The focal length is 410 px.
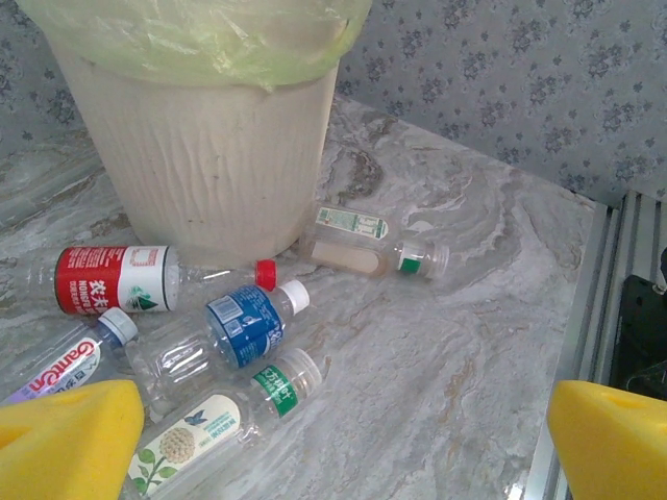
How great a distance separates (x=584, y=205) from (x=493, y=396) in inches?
14.96

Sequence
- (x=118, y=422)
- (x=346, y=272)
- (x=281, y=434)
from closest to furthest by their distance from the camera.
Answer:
1. (x=118, y=422)
2. (x=281, y=434)
3. (x=346, y=272)

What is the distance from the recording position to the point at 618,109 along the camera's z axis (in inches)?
23.75

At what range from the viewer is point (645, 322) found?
43.8 cm

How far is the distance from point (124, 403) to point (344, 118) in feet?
2.17

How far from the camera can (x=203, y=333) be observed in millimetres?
328

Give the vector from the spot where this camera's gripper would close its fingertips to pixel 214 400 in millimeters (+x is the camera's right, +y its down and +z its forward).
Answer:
(-92, 75, 205)

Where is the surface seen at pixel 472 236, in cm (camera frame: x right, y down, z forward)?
(17.6, -1.8, 53.6)

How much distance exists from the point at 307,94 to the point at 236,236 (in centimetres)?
15.9

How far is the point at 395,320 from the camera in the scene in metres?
0.43

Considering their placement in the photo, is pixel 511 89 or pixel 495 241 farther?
pixel 511 89

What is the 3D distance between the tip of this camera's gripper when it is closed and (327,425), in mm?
284

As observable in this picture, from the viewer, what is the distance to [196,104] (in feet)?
0.93

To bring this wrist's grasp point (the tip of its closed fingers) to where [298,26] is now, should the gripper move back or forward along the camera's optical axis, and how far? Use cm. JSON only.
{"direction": "forward", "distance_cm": 17.3}

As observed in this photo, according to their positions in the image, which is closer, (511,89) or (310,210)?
(310,210)

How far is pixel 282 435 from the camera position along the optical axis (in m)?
0.34

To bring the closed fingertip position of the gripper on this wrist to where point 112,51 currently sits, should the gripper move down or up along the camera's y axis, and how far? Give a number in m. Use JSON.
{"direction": "up", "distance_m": 0.154}

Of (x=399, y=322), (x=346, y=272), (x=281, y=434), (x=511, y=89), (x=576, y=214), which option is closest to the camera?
(x=281, y=434)

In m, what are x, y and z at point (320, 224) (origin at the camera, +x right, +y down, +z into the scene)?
(-0.019, -0.028, 0.432)

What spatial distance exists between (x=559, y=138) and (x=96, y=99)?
66.2 centimetres

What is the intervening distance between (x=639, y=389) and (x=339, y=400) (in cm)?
29.6

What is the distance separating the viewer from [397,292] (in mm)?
459

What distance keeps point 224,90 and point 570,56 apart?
55.5 cm

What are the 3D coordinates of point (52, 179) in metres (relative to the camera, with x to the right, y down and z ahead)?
(-0.361, -0.090, 0.510)

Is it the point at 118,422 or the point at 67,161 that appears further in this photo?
the point at 67,161

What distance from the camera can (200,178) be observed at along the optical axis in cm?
34.0

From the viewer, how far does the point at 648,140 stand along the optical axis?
60.5 cm
